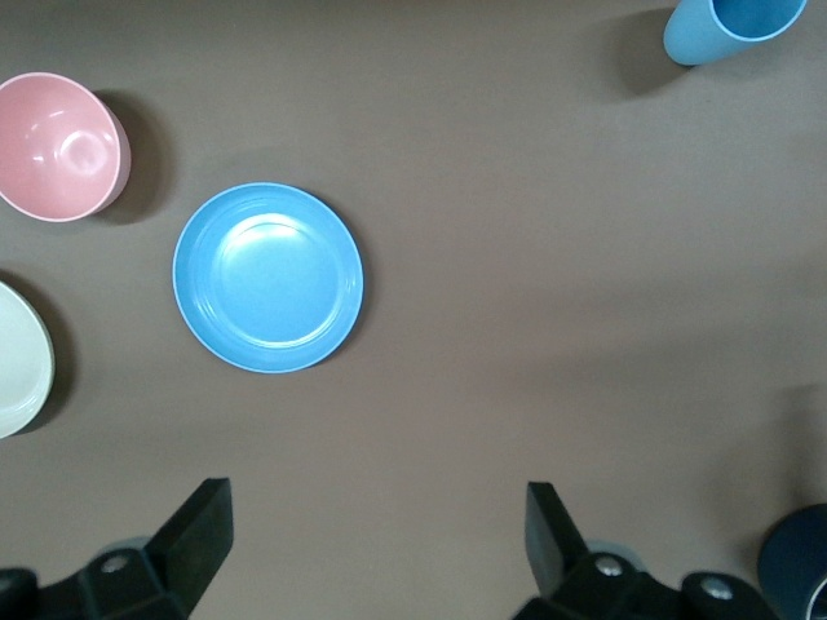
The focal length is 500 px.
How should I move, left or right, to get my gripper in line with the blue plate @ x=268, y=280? left
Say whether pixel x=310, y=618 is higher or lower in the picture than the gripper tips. lower
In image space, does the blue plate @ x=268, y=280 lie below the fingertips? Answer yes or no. no
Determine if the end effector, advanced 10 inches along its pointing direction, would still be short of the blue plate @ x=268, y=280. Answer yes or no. yes
